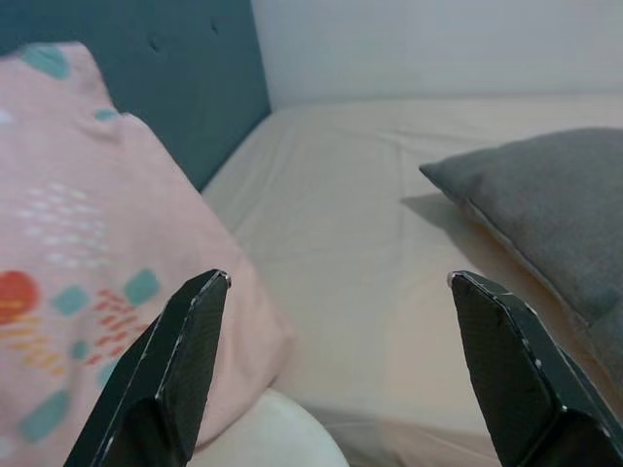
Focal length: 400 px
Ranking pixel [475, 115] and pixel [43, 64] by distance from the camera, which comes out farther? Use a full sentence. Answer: Comparing pixel [43, 64] and pixel [475, 115], the more distant object is pixel [475, 115].
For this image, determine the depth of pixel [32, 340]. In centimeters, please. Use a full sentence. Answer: From the lens, pixel [32, 340] is about 22.6 cm away.
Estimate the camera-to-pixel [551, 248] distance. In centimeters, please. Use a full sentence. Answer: Relative to the camera, pixel [551, 248] sits at a depth of 37.8 cm.
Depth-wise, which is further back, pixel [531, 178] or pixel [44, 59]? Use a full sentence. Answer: Between pixel [531, 178] and pixel [44, 59], the more distant from the lens is pixel [531, 178].
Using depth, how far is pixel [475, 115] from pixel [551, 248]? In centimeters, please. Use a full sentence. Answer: The actual distance between pixel [475, 115] and pixel [551, 248] is close to 55.0 cm.
